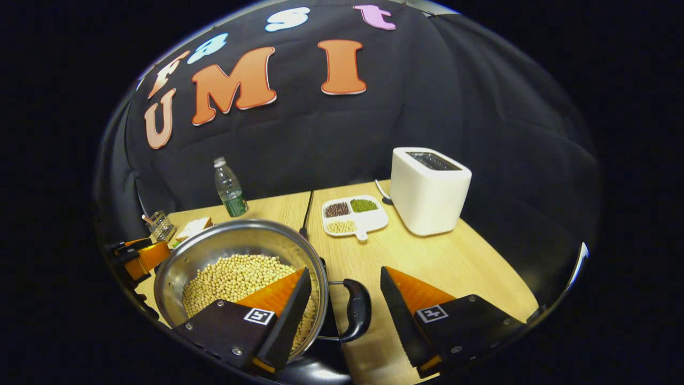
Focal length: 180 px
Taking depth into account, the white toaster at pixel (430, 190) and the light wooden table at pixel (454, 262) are 0.158m apart.
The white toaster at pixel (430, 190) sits 0.258m from the camera.
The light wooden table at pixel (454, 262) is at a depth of 0.237m.
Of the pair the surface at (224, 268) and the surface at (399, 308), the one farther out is the surface at (224, 268).
